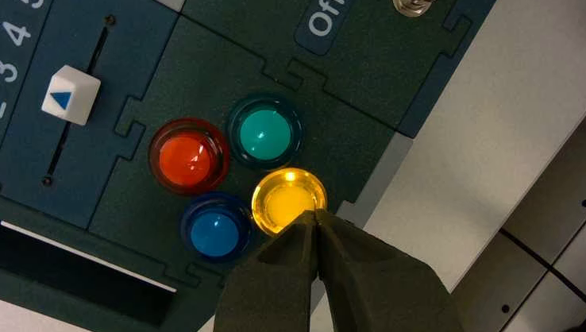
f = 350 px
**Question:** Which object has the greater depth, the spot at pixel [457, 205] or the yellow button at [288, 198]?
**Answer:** The spot at pixel [457, 205] is the farther one.

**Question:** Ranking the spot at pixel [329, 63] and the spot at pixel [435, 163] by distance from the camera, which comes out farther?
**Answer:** My answer is the spot at pixel [435, 163].

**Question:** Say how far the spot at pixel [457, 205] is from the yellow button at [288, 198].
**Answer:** ~16.7 cm

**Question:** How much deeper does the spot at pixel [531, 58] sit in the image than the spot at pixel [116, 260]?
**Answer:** by 8.3 cm

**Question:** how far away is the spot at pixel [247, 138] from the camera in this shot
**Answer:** 13.5 cm or so.

